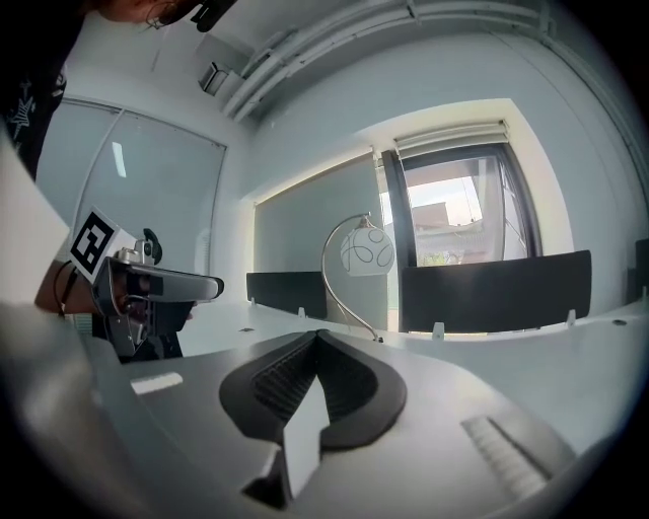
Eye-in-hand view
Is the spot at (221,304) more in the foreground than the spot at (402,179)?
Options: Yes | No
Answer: No
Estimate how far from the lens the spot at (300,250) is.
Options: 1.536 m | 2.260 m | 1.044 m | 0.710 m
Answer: 1.044 m
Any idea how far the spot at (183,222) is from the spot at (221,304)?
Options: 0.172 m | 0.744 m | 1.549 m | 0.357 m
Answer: 0.744 m
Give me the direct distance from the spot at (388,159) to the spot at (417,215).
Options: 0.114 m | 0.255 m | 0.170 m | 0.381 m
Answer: 0.381 m
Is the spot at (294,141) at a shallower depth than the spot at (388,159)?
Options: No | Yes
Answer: No
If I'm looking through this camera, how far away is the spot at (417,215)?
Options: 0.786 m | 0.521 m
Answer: 0.786 m
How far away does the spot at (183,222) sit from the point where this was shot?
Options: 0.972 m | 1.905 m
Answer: 0.972 m
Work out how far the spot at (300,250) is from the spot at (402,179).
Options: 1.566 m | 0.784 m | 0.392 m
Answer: 0.784 m
